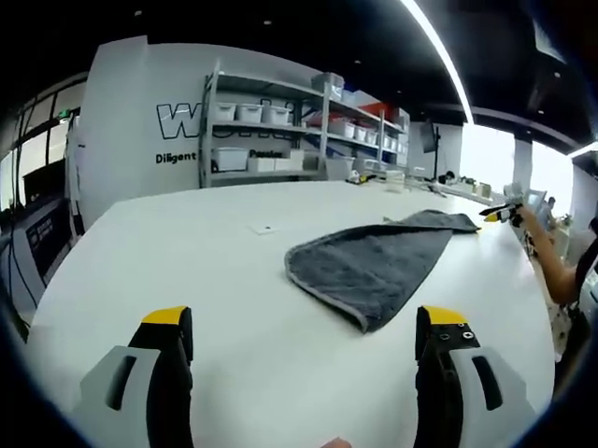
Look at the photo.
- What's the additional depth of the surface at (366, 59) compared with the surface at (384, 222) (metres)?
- Just about 1.83 metres.
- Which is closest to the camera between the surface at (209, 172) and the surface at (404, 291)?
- The surface at (404, 291), I think.
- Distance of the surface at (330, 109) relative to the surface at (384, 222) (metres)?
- Roughly 3.21 metres in a straight line.
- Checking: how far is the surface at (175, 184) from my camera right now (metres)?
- The camera is 2.07 metres from the surface at (175, 184).
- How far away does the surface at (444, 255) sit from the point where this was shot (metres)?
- Roughly 0.33 metres from the viewpoint.
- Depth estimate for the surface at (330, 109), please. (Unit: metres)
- Somewhere near 3.03 metres.
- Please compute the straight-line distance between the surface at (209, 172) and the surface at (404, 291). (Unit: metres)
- Around 2.00 metres.
